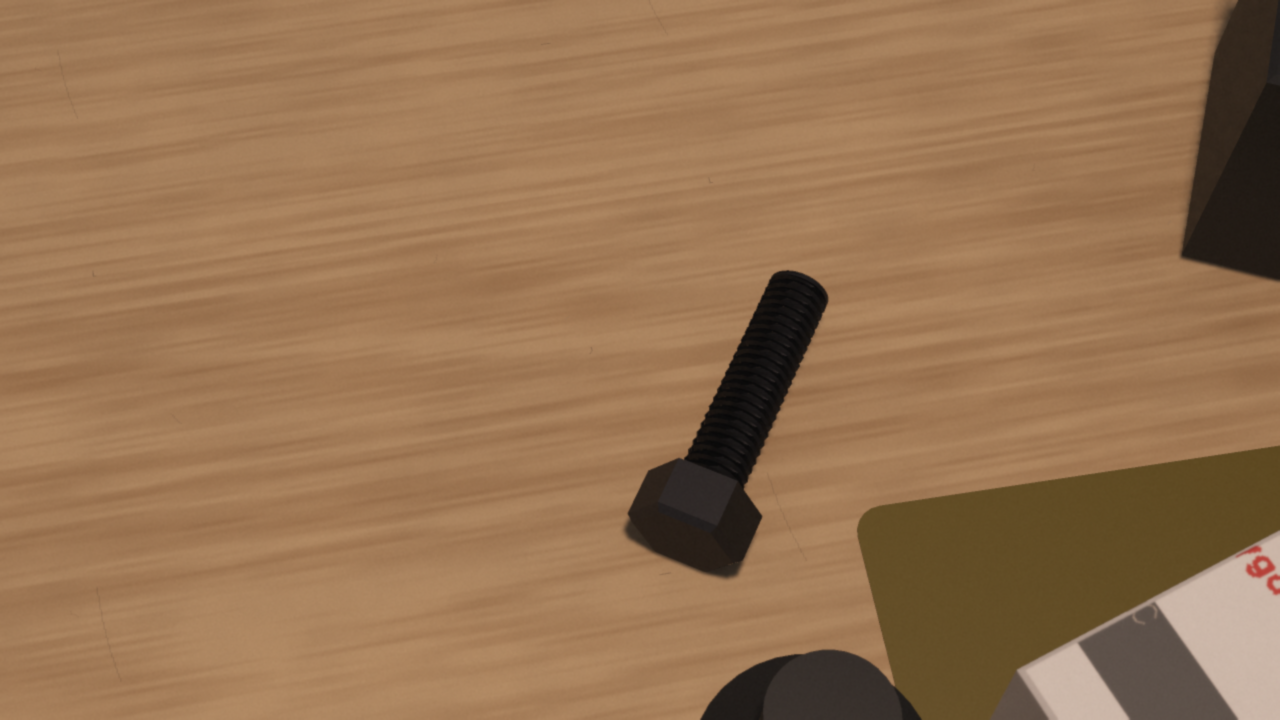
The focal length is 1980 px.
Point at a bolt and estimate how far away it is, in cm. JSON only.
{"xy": [731, 436], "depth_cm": 57.3}
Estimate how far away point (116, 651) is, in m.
0.560
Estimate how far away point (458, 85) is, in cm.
66.2
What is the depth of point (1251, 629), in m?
0.281
